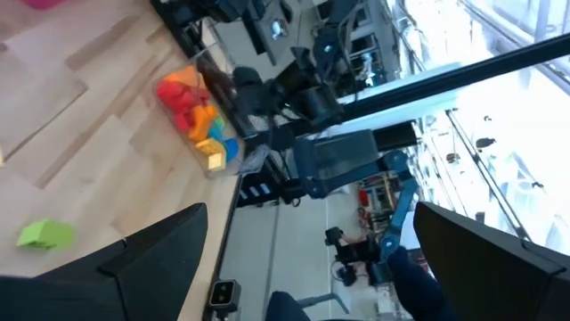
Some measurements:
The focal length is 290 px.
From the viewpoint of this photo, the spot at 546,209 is 356.0cm away.
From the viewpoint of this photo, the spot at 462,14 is 411.6cm away.
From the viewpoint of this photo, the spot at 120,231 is 39.4cm away.
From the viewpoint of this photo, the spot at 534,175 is 369.9cm away.
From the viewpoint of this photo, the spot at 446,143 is 450.1cm away.
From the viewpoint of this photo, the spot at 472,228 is 8.1cm away.
